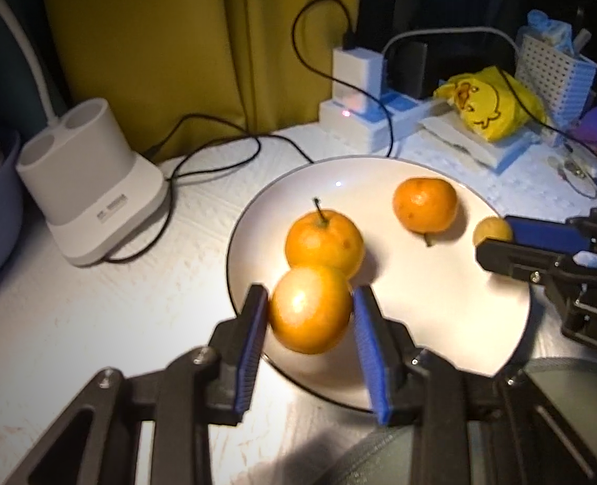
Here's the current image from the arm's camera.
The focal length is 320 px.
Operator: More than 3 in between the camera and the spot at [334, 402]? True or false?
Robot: true
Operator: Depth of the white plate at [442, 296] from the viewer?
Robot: 6.9 in
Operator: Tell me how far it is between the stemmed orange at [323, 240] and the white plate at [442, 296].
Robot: 3.2 in
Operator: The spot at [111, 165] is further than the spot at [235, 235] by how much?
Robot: 1.5 in
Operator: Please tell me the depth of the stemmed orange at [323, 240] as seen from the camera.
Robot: 6.2 in
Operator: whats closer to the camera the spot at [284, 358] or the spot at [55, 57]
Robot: the spot at [284, 358]
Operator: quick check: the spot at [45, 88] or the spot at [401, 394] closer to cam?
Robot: the spot at [401, 394]
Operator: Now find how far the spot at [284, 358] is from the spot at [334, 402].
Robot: 1.2 in
